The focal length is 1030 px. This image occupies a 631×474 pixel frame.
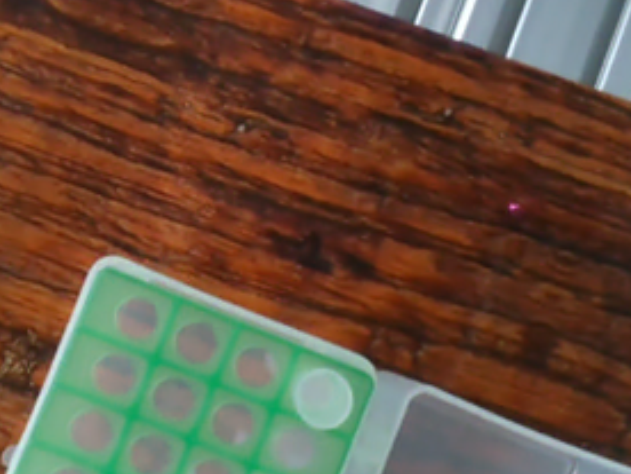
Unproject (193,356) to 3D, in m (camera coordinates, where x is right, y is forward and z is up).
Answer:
(-0.034, 0.282, -0.033)

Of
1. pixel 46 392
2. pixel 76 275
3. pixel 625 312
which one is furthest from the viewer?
pixel 625 312

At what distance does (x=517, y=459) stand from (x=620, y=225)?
0.343 ft

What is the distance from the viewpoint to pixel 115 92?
1.365ft

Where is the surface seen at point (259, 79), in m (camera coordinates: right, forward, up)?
(-0.023, 0.424, 0.065)

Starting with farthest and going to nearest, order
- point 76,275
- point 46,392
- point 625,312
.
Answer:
point 625,312
point 76,275
point 46,392

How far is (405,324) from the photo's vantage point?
0.43 m

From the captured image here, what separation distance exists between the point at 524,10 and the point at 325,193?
0.11 meters

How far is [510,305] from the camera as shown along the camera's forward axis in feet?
1.43

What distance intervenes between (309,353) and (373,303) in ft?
0.47

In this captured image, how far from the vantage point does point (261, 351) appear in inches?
11.18

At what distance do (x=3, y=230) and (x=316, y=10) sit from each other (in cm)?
15.7

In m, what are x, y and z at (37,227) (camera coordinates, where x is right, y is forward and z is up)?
(-0.112, 0.410, 0.004)

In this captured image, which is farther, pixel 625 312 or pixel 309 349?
pixel 625 312

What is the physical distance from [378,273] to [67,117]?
0.14 m

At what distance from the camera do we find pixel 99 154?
414mm

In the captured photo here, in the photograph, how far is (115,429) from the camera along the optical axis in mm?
279

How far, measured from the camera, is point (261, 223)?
42.2 centimetres

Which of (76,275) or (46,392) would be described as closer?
(46,392)

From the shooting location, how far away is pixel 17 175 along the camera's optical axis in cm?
40.9

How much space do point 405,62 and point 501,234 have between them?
0.08 meters

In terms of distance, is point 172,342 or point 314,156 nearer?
point 172,342

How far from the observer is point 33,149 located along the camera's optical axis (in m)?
0.41
